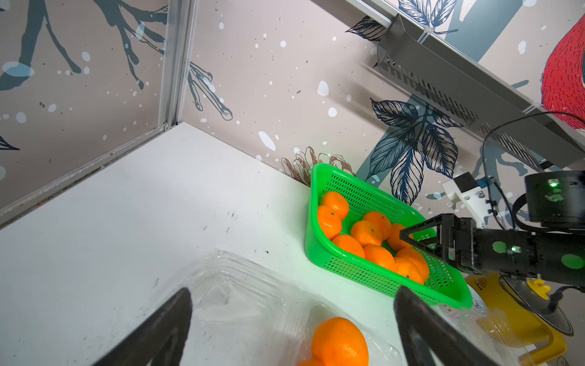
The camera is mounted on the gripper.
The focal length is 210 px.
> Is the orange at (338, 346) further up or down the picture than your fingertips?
Down.
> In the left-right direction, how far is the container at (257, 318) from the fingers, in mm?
Left: 50 mm.
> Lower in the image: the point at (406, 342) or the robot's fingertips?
The point at (406, 342).
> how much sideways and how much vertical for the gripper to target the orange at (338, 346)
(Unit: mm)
Right: 60 mm, down: 209 mm.
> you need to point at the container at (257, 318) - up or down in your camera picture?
Down.
